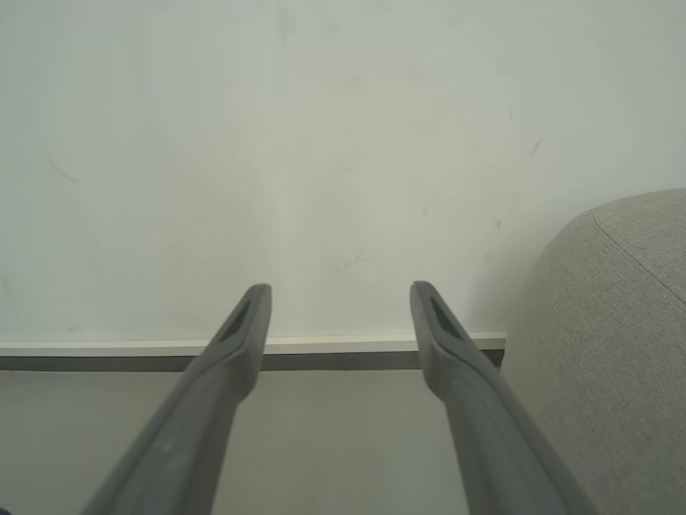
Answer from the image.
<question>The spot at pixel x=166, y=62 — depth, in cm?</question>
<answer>36.6 cm</answer>
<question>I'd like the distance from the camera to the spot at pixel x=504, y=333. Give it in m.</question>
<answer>0.476 m</answer>
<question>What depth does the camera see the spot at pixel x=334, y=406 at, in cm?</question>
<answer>49.2 cm</answer>
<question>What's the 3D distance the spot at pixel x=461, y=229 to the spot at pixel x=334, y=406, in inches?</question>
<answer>11.8 in</answer>
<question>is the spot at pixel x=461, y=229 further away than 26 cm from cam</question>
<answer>yes</answer>
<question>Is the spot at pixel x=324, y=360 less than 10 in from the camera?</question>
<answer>no</answer>
